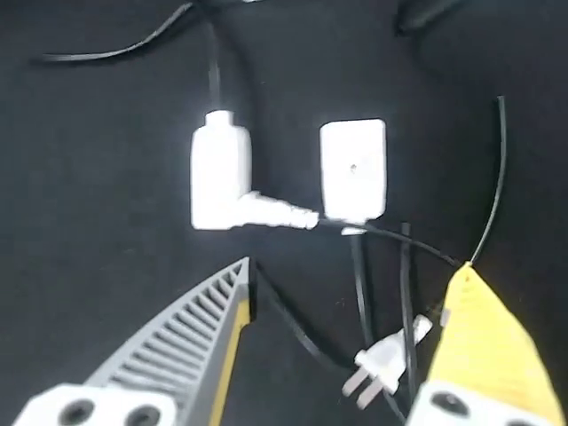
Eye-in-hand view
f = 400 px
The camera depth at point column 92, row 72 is 23.3 centimetres.
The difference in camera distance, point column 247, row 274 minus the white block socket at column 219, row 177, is -8.2 centimetres.
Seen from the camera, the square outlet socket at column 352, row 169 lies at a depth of 20.2 centimetres.
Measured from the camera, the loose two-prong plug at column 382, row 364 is 19.6 centimetres away.
